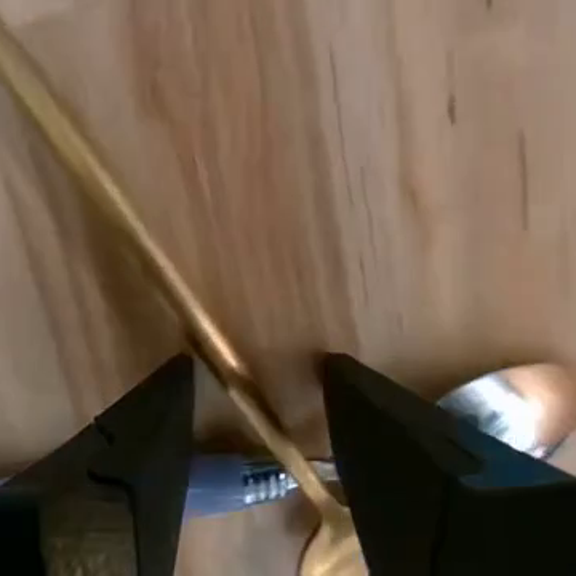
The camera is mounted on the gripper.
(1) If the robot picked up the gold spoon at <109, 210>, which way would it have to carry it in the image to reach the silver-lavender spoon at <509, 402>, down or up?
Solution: down
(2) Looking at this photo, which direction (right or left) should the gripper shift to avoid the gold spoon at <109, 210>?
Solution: right
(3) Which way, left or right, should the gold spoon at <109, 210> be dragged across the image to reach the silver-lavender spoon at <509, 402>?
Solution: right
